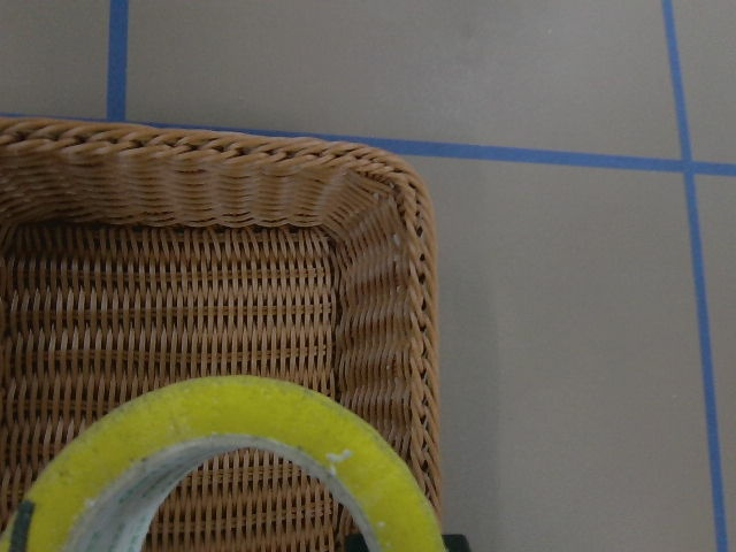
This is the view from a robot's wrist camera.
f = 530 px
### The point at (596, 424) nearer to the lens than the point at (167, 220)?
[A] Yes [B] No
[B] No

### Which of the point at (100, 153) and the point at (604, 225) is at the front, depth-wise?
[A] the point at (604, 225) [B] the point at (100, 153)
[B] the point at (100, 153)

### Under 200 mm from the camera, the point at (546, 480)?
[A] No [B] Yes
[A] No

